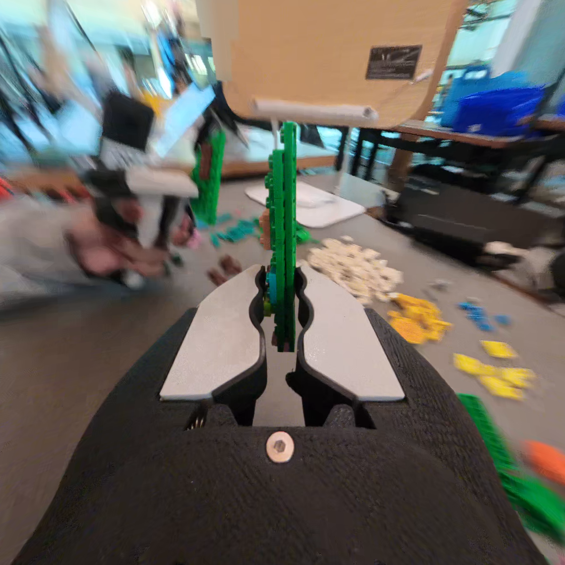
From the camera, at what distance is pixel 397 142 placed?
172.3 cm

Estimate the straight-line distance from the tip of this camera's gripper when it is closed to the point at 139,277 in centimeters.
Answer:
17.5

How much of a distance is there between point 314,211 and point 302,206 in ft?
0.10

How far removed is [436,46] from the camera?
1.077 ft

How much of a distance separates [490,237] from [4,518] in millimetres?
499

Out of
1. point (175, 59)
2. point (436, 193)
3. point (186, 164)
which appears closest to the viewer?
point (436, 193)

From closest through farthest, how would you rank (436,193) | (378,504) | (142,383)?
(378,504) → (142,383) → (436,193)

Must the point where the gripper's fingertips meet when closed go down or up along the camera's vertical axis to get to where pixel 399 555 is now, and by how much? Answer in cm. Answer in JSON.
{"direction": "down", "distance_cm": 5.1}

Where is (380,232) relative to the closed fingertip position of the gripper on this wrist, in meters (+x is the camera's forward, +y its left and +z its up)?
(0.271, -0.173, 0.079)

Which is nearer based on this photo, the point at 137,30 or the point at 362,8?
the point at 362,8

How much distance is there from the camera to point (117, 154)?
243mm

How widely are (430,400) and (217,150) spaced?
0.572 ft

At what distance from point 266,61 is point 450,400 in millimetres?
525

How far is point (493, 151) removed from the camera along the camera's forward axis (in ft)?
4.32

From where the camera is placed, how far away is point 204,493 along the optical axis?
0.04 m

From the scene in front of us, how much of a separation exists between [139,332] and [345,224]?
0.36 m

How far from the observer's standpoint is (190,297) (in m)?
0.26

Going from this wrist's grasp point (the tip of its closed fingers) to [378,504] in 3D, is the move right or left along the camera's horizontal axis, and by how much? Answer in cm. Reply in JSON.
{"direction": "right", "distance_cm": 1.8}

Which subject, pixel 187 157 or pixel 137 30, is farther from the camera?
pixel 137 30

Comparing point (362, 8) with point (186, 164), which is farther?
point (186, 164)

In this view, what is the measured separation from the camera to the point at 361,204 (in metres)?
0.51

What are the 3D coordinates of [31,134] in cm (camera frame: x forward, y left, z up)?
(81.7, 86.4, 51.1)

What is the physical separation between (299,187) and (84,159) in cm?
45.3

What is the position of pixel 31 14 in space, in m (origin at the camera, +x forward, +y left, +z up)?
(3.094, 3.275, 3.494)

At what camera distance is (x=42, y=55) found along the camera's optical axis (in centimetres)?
33.5

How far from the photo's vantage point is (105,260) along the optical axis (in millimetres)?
235

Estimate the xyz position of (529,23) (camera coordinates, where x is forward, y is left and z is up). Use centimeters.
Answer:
(235.3, -244.9, 256.9)
